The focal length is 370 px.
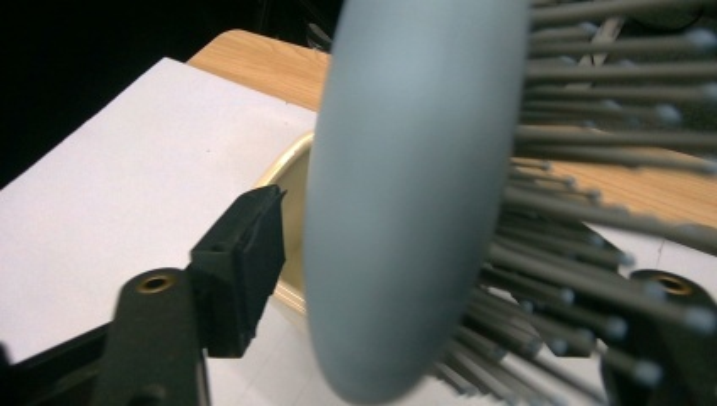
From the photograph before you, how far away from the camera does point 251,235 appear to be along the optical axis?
7.9 centimetres

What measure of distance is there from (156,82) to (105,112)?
6.3 cm

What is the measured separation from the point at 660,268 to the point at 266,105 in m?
0.340

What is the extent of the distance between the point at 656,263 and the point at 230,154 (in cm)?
33.1

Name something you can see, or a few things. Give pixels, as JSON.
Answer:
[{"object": "hairbrush", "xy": [413, 195]}]

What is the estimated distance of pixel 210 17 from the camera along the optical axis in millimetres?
1192

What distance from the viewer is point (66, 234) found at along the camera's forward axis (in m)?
0.313

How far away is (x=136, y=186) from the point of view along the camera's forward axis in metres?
0.331

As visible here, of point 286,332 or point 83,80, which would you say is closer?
point 286,332

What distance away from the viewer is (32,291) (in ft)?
0.939

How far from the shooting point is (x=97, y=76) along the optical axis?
3.099 ft

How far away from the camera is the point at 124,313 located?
61mm

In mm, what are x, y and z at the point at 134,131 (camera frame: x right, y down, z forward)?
(-229, -74, 375)

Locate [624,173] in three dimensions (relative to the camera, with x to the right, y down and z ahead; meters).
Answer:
(0.208, -0.023, 0.284)

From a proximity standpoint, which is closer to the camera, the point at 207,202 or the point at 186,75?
the point at 207,202

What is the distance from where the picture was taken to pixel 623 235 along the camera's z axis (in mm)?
238

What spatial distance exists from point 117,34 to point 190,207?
3.007ft

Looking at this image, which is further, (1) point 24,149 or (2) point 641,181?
(1) point 24,149
